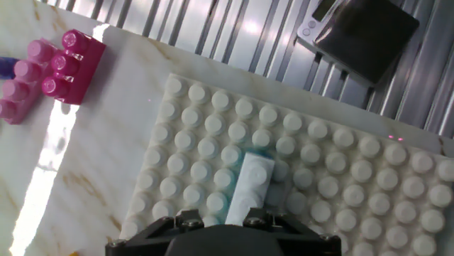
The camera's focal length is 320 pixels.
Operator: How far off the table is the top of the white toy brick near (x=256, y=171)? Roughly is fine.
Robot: About 140 mm
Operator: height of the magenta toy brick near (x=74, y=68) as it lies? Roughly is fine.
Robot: About 58 mm
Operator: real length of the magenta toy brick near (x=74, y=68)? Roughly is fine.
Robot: About 90 mm
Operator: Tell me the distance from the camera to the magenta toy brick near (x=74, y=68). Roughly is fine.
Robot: About 416 mm
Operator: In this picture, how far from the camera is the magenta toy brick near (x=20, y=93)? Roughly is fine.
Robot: About 434 mm
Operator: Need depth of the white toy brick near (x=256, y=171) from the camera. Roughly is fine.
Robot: About 304 mm
